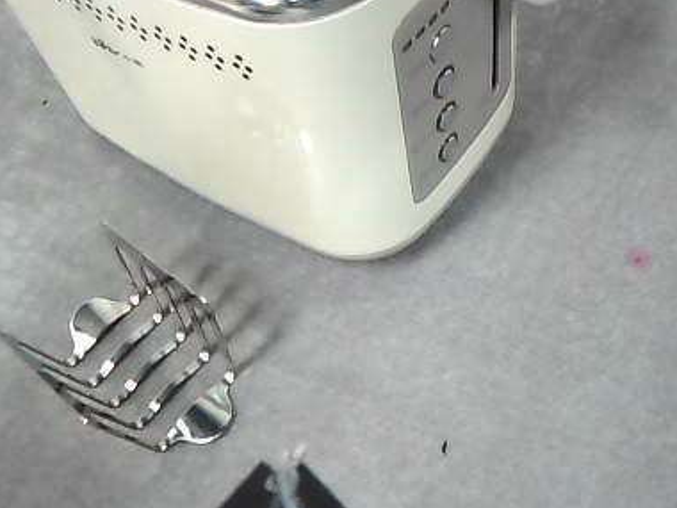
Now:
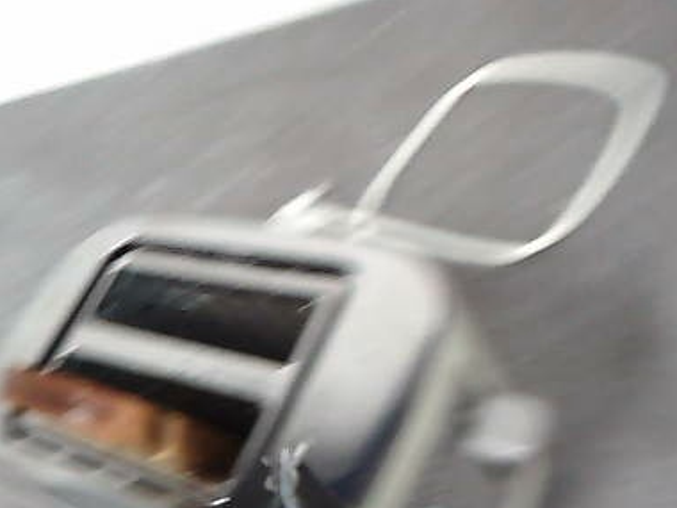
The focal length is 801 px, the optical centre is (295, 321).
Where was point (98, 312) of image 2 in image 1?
out of view
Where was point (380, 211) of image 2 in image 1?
out of view
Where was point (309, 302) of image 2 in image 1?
out of view
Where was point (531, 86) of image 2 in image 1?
out of view
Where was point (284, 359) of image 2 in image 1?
out of view
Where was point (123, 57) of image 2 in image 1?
out of view
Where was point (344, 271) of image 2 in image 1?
out of view
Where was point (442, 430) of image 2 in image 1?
out of view
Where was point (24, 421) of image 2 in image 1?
out of view
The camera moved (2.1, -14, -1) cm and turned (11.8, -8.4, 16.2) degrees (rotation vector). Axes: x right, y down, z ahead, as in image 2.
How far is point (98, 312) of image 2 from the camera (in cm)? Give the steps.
Same point in image 1: out of view, so can't triangulate
Depth ~ 42.7 cm
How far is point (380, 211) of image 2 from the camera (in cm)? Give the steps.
Same point in image 1: out of view, so can't triangulate
Depth ~ 62.4 cm
